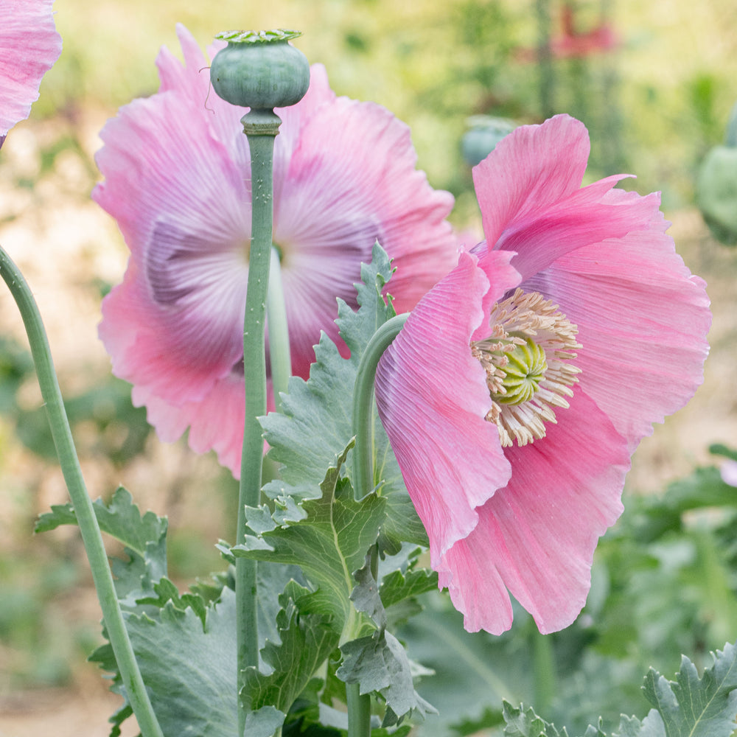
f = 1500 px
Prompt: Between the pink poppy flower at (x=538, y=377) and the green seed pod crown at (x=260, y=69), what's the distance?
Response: They're about 0.09 meters apart.

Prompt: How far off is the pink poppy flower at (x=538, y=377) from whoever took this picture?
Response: I'd estimate 0.34 meters.

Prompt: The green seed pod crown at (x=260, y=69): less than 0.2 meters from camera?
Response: no

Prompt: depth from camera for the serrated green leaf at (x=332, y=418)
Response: Estimated at 0.35 meters.

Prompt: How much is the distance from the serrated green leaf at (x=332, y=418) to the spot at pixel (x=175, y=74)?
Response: Roughly 0.10 meters in a straight line.

